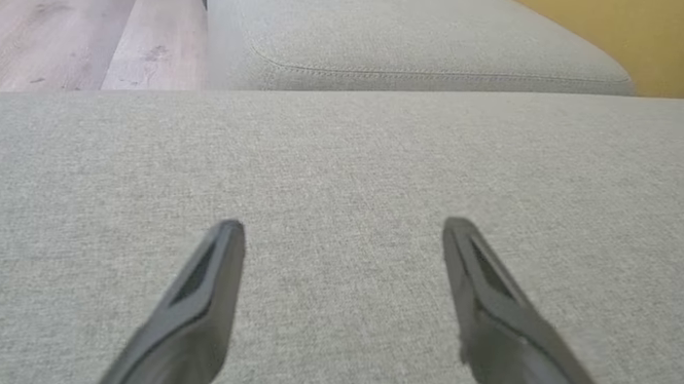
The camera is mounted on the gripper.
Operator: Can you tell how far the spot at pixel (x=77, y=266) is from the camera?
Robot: 18.7 cm
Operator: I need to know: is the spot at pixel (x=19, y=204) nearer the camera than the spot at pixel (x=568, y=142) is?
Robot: yep
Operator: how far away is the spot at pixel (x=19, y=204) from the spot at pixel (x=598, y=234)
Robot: 26.4 cm
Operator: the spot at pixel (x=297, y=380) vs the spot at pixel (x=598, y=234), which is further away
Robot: the spot at pixel (x=598, y=234)
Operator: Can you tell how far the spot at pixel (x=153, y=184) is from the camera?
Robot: 23.6 cm
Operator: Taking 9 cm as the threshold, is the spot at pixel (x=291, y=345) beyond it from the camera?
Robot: yep
